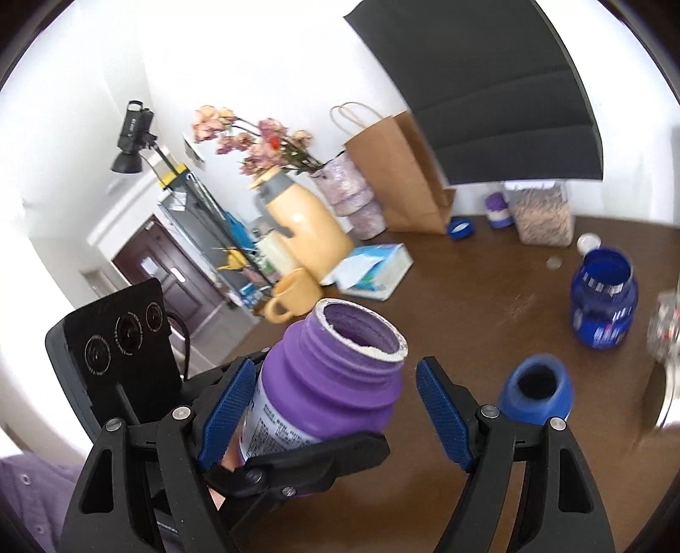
Point to a yellow mug. Answer "None" if you can't see it.
(293,298)
camera to the spot at (174,211) distance pls
Answer in a sentence.
The spot at (174,211) is at a depth of 231.0 centimetres.
